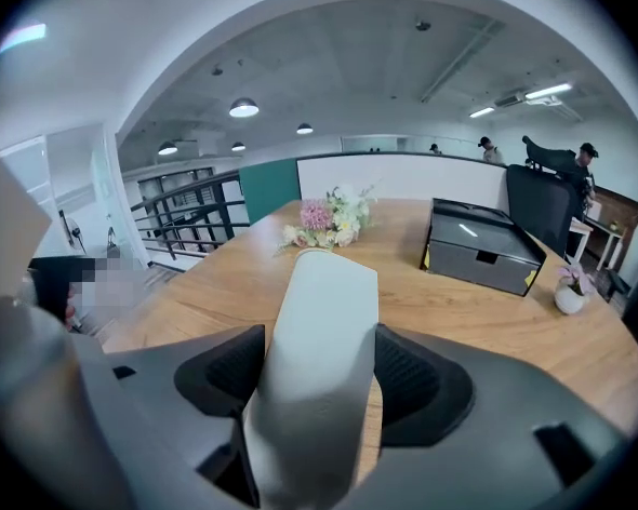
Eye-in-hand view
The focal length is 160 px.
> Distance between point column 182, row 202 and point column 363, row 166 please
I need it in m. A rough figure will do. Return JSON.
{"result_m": 6.3}
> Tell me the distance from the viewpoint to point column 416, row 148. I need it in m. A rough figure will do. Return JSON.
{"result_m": 4.0}
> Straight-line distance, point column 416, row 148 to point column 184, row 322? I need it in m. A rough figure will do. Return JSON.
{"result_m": 5.9}
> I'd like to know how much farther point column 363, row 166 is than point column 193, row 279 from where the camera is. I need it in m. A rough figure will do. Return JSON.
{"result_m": 0.4}
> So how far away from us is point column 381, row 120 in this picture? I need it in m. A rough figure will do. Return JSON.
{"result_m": 3.8}
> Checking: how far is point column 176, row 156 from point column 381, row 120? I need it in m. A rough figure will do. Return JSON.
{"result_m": 6.3}
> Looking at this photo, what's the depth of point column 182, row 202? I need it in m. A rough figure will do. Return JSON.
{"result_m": 4.4}
